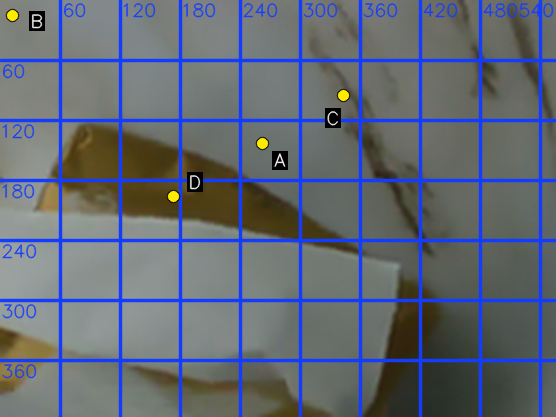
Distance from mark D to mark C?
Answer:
About 0.077 m
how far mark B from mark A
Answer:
About 0.097 m
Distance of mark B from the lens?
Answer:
About 0.427 m
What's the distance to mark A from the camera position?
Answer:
About 0.429 m
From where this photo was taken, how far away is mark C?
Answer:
About 0.429 m
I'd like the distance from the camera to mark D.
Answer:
About 0.386 m
